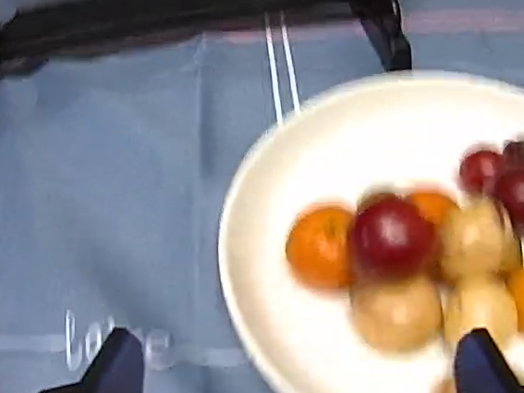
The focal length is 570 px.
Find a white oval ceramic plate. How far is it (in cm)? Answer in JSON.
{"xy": [396, 129], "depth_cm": 36.0}
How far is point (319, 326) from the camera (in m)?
0.279
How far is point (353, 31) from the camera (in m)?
0.465
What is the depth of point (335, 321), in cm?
28.2
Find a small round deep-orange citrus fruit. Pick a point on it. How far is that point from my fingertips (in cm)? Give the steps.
Where the fingertips would meet: pixel (295, 335), depth ≈ 13.1 cm
Small round deep-orange citrus fruit: pixel (320, 233), depth ≈ 27.4 cm
Ahead = object depth − fingertip depth = 27.4 − 13.1 = 14.3 cm
Right of the fingertips ≈ 1.2 cm
Down from the fingertips ≈ -1.3 cm
Total distance = √(ahead² + right² + down²) = √(14.3² + 1.2² + (-1.3)²) = 14.4 cm
